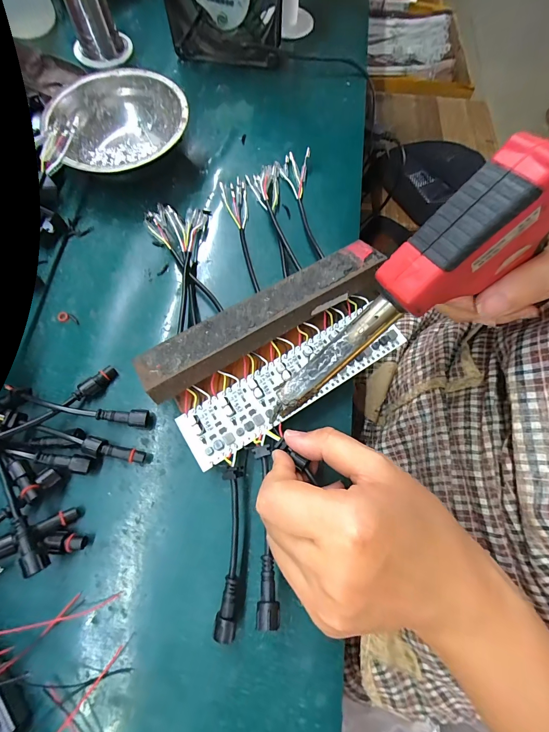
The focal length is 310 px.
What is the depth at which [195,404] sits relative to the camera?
21.7 centimetres

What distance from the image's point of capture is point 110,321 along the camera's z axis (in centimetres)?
25.7

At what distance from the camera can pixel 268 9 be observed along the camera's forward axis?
40.1cm

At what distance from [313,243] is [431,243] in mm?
161

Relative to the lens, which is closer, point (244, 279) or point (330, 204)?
point (244, 279)

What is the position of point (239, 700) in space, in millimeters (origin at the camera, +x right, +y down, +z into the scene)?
(-20, 195, 182)

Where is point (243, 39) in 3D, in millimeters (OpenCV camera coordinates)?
(-34, -357, 342)

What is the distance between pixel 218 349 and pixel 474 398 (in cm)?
19.7

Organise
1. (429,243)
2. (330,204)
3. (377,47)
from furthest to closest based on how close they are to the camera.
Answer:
(377,47) → (330,204) → (429,243)

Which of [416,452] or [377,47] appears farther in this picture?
[377,47]

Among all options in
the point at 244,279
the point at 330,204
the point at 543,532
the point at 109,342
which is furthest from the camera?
the point at 330,204

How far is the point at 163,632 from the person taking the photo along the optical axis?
192mm

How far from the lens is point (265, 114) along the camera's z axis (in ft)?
1.13

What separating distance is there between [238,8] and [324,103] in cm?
12.3

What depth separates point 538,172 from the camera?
12.2cm

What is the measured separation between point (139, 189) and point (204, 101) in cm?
14.1

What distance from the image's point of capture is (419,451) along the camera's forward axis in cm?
25.1

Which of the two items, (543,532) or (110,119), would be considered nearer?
(543,532)

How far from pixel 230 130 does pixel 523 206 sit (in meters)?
0.32

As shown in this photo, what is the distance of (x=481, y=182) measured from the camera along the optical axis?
5.23 inches

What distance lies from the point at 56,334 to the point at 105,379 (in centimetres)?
6.3

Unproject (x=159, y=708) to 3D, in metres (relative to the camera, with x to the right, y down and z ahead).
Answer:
(-0.066, 0.197, 0.180)

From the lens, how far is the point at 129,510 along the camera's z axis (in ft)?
0.70
